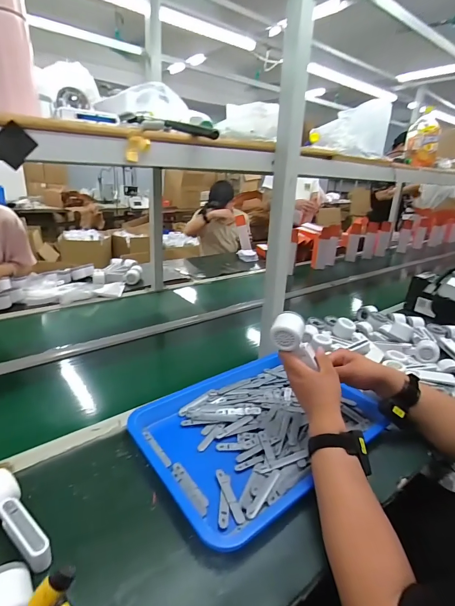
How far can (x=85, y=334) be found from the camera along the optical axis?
1.303m

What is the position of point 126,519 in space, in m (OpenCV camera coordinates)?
(-0.157, 0.335, 0.515)

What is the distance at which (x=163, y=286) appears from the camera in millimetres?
1436

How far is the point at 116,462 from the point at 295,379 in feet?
1.178

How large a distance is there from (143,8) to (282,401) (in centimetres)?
133.1

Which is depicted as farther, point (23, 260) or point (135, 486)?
point (23, 260)

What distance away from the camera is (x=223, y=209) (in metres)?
2.339

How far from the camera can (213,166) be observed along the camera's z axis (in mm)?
797

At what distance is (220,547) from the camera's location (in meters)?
0.448

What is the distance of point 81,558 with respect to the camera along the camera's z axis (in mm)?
455

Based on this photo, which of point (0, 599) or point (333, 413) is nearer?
point (0, 599)

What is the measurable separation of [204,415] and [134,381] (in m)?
1.275

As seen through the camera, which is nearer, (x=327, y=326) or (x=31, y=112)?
(x=31, y=112)

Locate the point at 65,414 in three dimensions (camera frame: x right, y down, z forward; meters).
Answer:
(-0.767, 0.527, 1.578)

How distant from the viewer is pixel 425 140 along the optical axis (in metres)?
1.220

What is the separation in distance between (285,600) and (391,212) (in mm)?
2697

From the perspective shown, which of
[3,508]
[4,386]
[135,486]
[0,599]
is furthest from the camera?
[4,386]

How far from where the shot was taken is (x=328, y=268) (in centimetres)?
209.9

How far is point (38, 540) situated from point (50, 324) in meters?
0.979

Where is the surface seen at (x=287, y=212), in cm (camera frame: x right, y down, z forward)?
(14.0, -21.3, 78.2)

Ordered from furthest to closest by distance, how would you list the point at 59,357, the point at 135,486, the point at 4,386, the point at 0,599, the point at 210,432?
the point at 4,386
the point at 59,357
the point at 210,432
the point at 135,486
the point at 0,599

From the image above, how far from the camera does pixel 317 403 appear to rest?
0.557 metres

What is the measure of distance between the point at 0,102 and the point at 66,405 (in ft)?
4.656
